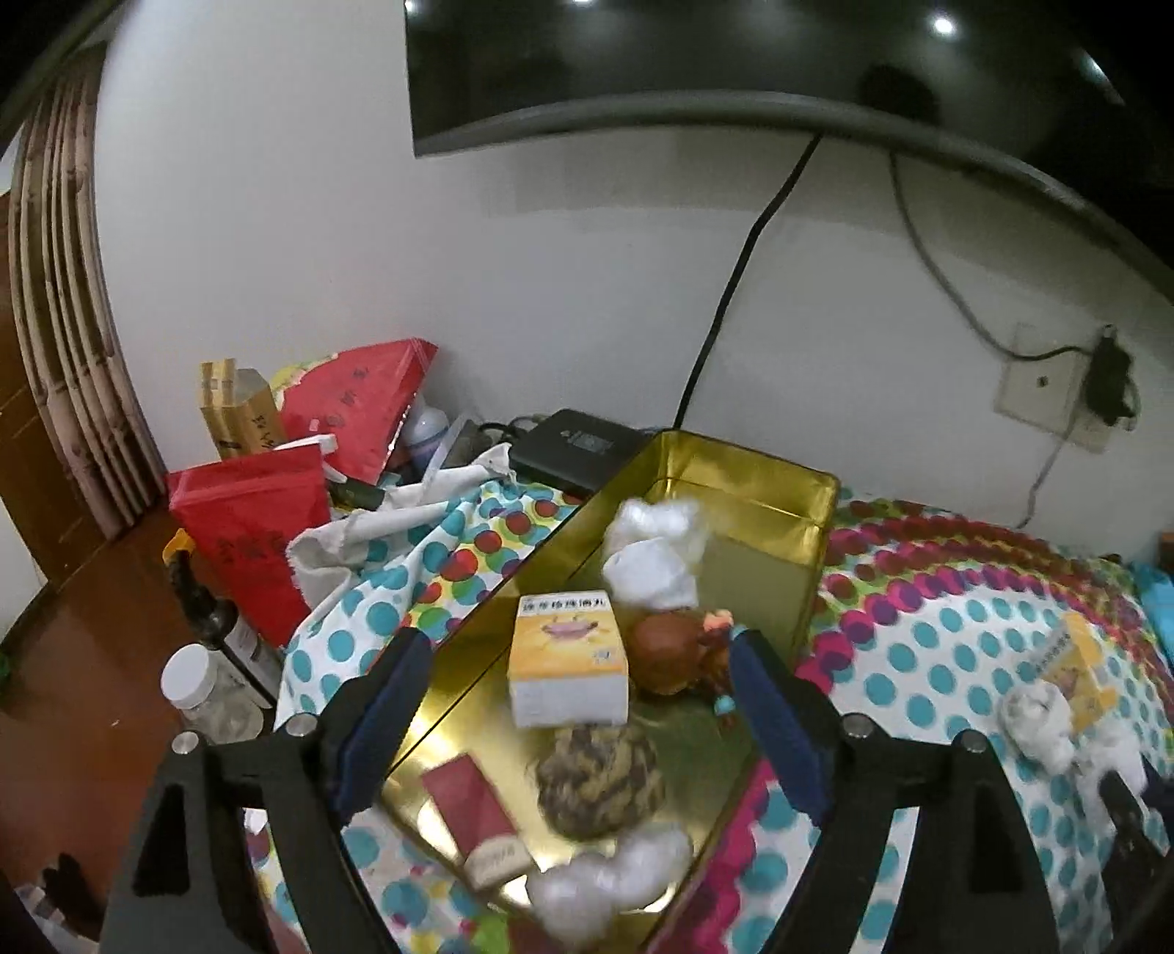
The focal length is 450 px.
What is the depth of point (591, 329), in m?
0.411
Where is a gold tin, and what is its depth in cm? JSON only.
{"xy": [742, 485], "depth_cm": 35.5}
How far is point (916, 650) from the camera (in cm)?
23.3
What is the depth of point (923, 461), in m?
0.335
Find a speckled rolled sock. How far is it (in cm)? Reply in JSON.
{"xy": [599, 778], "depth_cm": 15.4}
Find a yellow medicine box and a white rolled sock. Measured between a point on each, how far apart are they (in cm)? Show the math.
Yellow medicine box: pixel (569, 654), depth ≈ 19.2 cm
White rolled sock: pixel (650, 577), depth ≈ 23.5 cm
Gap in the image plane ≈ 5.0 cm
Depth gap = 23.5 - 19.2 = 4.3 cm
Distance = √(gap in the image plane² + depth gap²) = √(5.0² + 4.3²) = 6.6 cm
